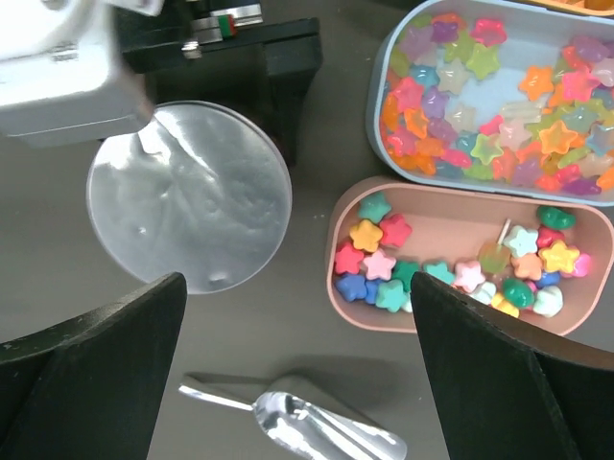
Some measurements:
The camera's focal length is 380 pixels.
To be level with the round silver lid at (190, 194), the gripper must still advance 3.7 cm.
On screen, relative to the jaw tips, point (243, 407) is lower.
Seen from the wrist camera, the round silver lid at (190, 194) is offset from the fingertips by 4.7 cm to the left.
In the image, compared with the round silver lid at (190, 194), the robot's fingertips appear lower.
